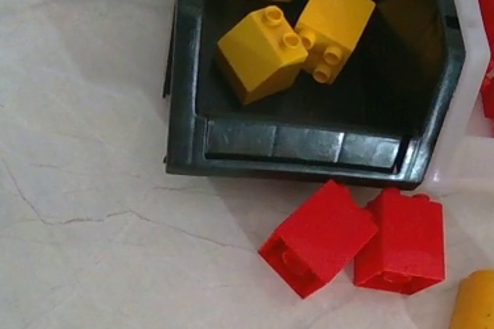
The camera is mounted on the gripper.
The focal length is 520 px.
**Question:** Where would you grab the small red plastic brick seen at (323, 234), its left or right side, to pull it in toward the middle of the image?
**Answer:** left

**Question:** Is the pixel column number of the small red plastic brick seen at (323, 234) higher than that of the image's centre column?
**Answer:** yes

